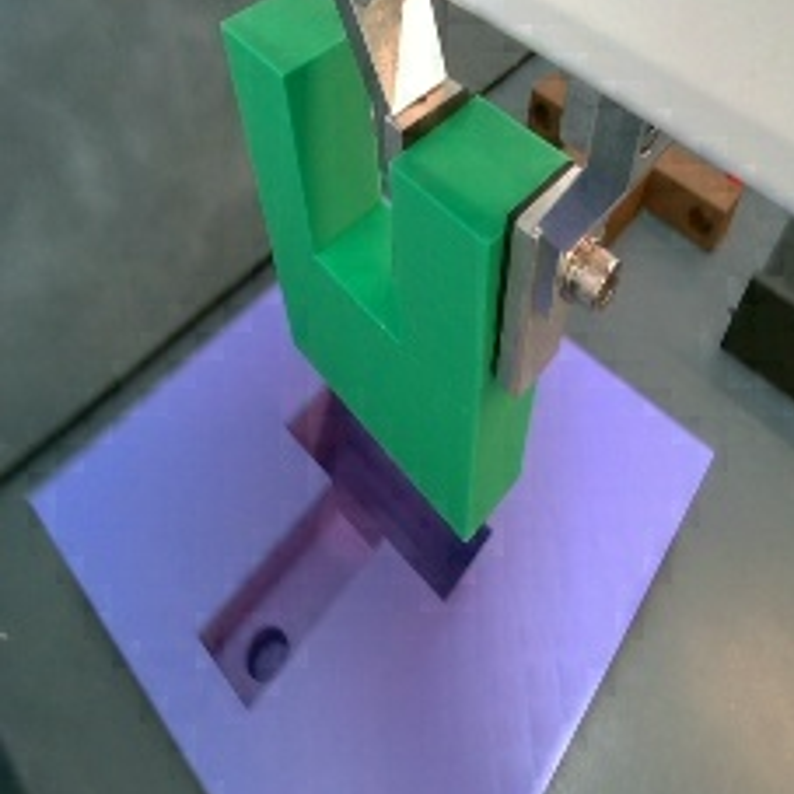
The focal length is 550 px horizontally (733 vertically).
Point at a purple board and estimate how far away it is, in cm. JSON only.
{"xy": [410, 725], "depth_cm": 20.7}
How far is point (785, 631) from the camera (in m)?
0.28
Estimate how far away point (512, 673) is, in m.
0.22
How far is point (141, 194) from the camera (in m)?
0.34
